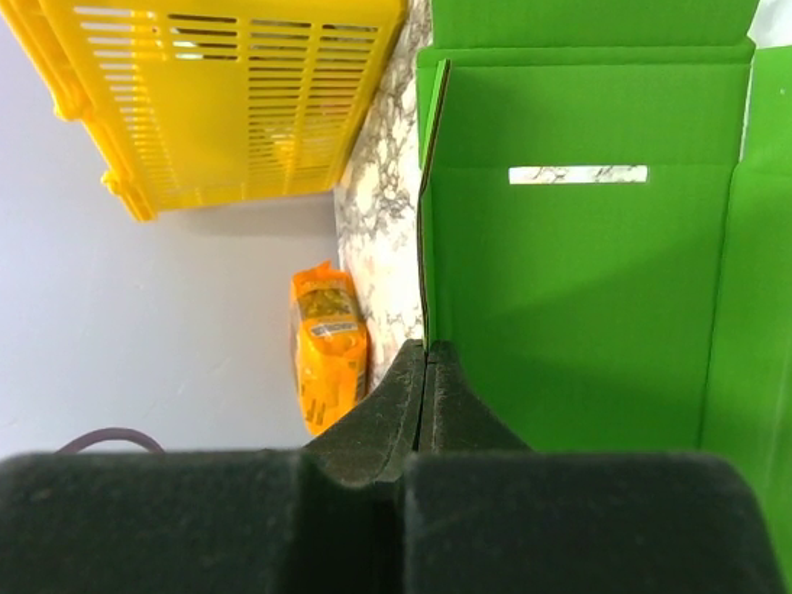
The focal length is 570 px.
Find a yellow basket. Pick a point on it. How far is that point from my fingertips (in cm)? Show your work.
Where the fingertips would meet: at (430, 356), depth ≈ 14.9 cm
Yellow basket: at (216, 57), depth ≈ 41.2 cm
Ahead = object depth - fingertip depth = 41.2 - 14.9 = 26.3 cm
Right of the fingertips ≈ -16.7 cm
Down from the fingertips ≈ -18.3 cm
Total distance = sqrt(ahead^2 + right^2 + down^2) = sqrt(26.3^2 + (-16.7)^2 + (-18.3)^2) = 36.1 cm
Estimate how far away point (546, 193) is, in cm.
14.0
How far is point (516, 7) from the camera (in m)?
0.122
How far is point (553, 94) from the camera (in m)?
0.130
